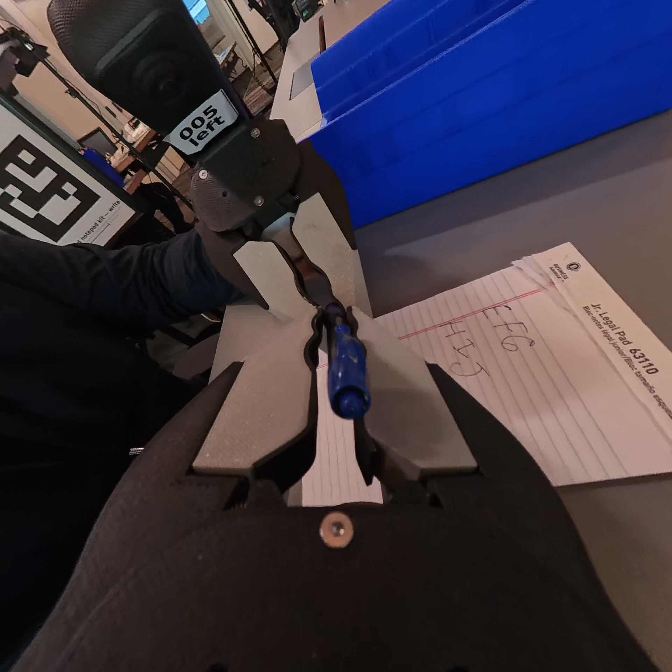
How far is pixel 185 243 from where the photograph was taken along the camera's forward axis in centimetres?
35.6

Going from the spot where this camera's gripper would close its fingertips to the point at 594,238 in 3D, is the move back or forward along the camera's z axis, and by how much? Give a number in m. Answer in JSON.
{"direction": "forward", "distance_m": 0.021}

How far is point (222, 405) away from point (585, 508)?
154mm

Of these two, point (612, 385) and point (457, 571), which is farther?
point (612, 385)

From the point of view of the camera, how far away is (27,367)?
10.97 inches

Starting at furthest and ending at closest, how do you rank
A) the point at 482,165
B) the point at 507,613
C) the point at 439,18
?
the point at 439,18, the point at 482,165, the point at 507,613

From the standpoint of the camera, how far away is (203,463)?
64mm

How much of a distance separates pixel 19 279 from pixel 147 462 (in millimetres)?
397

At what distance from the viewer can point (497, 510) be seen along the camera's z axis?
56mm

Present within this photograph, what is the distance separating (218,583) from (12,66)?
231.5cm

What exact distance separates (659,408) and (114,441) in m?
0.445

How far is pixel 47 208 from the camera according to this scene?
2.077ft

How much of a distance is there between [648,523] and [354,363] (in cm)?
13.9

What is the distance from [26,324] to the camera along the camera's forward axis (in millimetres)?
289

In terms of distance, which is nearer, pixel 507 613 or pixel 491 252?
pixel 507 613

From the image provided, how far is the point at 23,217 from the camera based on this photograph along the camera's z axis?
62.1cm

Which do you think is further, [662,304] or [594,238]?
[594,238]

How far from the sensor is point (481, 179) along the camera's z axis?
24.3cm

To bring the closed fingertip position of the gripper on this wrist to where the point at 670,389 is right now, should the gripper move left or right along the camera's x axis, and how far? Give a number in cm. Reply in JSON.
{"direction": "right", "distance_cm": 14.8}

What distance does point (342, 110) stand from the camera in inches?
14.31

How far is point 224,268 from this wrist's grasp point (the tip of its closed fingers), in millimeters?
75

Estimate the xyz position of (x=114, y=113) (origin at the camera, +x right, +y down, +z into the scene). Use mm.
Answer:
(-3079, -3093, 3915)

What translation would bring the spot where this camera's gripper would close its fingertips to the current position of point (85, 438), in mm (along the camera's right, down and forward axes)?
(-265, 123, 145)

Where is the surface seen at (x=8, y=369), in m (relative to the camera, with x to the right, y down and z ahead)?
(-0.312, 0.032, 0.269)

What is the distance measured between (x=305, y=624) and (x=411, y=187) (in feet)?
0.930

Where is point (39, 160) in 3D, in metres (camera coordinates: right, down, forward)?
(-0.623, -0.370, 0.592)

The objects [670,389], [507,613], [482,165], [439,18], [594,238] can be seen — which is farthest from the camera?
[439,18]
